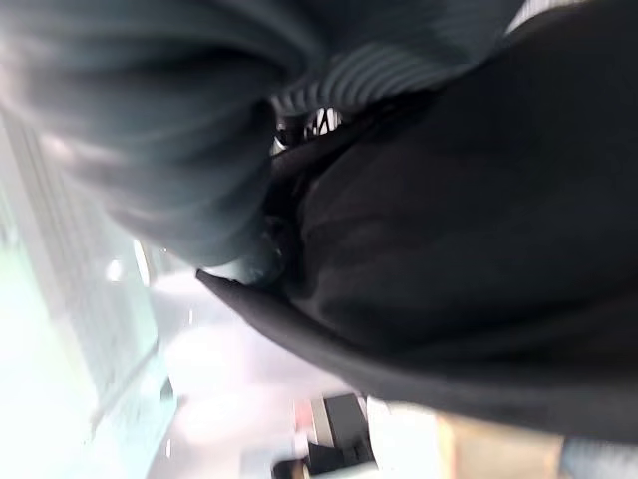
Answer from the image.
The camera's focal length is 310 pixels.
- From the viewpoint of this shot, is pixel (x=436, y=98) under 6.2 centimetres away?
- No
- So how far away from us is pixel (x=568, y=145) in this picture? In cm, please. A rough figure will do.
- 8 centimetres
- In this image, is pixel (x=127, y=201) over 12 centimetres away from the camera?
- No
